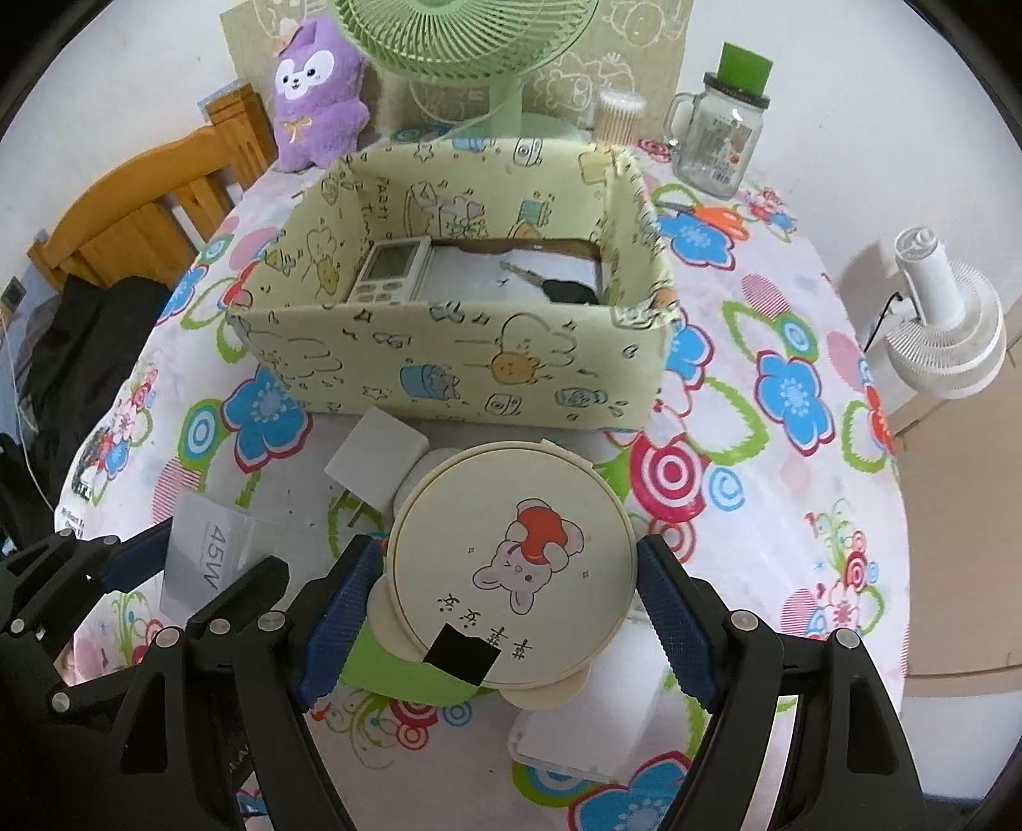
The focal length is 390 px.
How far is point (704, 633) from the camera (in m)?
0.07
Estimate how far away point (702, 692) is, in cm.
6.2
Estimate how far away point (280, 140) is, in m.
0.33
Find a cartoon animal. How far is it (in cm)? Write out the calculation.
Position in the image: (537, 546)
Endpoints: (507, 589), (558, 514)
Size in the image = √((558 - 507)² + (589 - 514)²) = 91 px
Actual size ≈ 2.6 cm
Distance from the camera = focal length × actual size / size in the image = 390 × 2.6 / 91 = 11.1 cm
